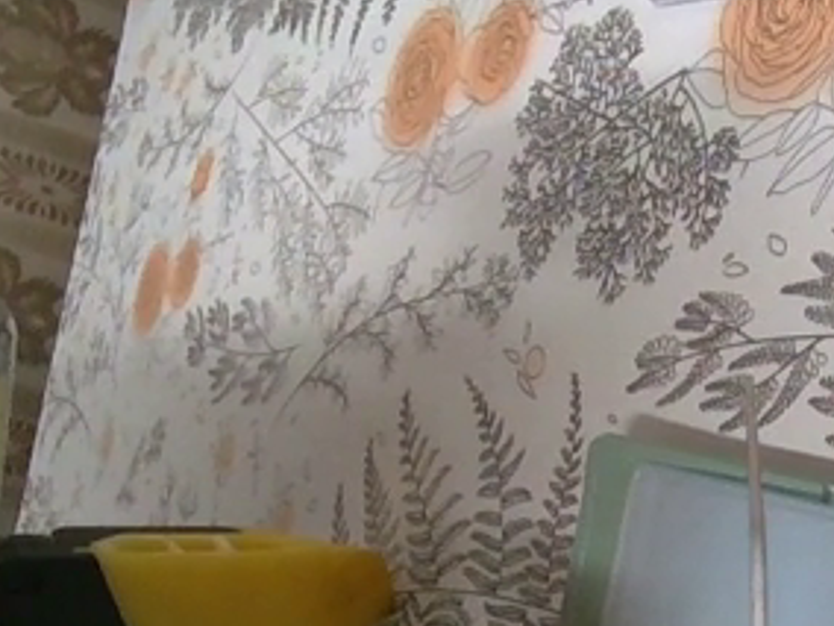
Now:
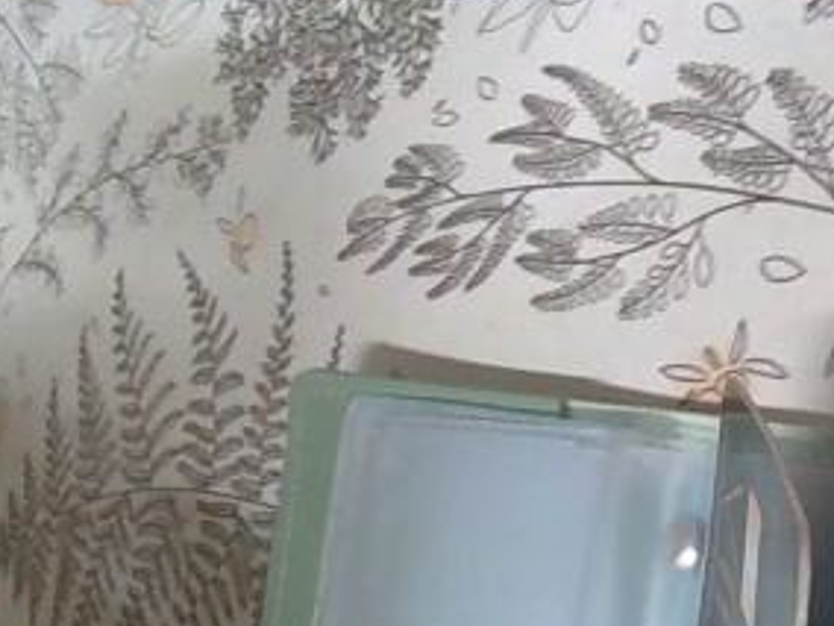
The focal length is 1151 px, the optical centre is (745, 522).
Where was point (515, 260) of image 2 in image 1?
[808, 401]
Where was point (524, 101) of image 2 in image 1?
[815, 258]
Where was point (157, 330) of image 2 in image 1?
[443, 446]
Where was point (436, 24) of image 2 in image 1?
[723, 185]
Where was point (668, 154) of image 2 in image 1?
out of view
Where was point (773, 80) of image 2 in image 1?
out of view
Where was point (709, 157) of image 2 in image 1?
out of view
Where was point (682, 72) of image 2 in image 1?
out of view
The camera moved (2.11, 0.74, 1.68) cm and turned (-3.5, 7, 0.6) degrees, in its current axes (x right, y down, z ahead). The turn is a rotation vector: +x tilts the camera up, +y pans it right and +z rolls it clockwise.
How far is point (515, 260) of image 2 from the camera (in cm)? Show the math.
Match in image 1: (808, 401)
Lens distortion: small
Without the rotation = (808, 401) rotated by (3.5, -7, -0.6) degrees = (665, 329)
Disparity in x = 665 - 515 = 150 px
Pixels from centre = 665 - 745 = -80 px
Depth = (focal length · move right - pixels from centre · move ahead) / disparity = (1151 · 2.11 - (-80) · 1.68) / 150 = (2428.61 - (-134.4)) / 150 = 2563.01 / 150 = 17.1 cm
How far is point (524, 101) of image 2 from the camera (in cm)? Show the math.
Match in image 1: (815, 258)
Lens distortion: small
Without the rotation = (815, 258) rotated by (3.5, -7, -0.6) degrees = (671, 183)
Disparity in x = 671 - 524 = 147 px
Pixels from centre = 671 - 745 = -74 px
Depth = (focal length · move right - pixels from centre · move ahead) / disparity = (1151 · 2.11 - (-74) · 1.68) / 147 = (2428.61 - (-124.32)) / 147 = 2552.93 / 147 = 17.4 cm
